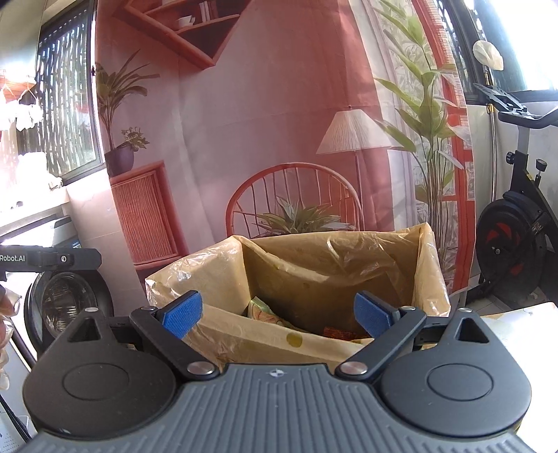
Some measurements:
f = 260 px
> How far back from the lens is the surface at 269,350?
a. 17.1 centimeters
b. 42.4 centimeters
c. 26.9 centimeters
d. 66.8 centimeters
a
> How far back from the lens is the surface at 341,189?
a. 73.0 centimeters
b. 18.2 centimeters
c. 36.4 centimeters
a
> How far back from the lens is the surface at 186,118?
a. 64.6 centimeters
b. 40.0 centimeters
a
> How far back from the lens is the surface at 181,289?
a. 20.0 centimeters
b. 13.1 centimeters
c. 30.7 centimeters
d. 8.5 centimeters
c
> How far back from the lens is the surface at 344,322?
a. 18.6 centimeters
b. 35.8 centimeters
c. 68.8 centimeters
b
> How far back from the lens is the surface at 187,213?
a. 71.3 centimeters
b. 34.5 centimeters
a
